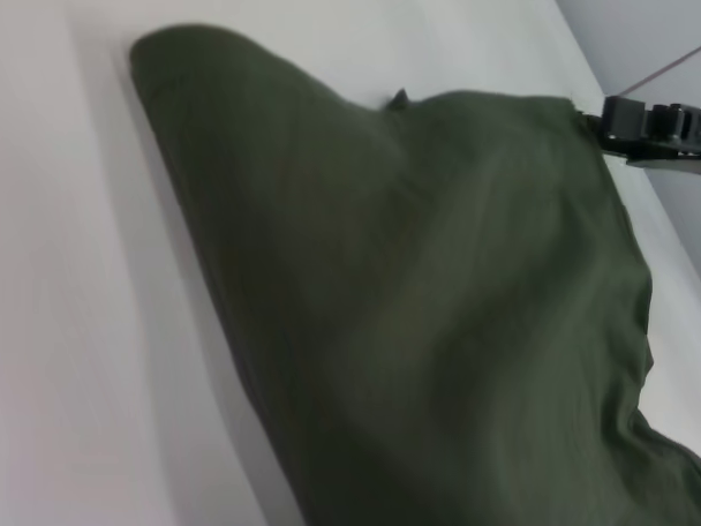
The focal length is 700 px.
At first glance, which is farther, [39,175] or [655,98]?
[655,98]

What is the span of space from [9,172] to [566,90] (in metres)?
0.577

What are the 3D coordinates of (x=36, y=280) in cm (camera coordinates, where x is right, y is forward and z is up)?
(-7.6, 17.0, -0.4)

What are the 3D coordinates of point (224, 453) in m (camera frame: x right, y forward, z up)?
(-0.034, 0.190, -0.052)

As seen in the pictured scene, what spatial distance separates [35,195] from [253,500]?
0.098 meters

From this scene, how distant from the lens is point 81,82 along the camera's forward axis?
8.25 inches

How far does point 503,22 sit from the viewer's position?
59.2cm

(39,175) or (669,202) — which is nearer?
(39,175)

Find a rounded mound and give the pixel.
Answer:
(443, 331)

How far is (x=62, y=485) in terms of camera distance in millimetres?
154

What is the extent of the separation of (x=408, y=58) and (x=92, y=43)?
8.87 inches

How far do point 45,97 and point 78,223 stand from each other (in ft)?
0.128

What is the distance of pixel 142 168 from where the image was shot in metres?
0.212

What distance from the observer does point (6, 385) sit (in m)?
0.154

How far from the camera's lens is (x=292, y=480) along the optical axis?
204 millimetres

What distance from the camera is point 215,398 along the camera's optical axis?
0.640ft

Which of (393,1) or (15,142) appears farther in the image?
(393,1)

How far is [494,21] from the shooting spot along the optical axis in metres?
0.576
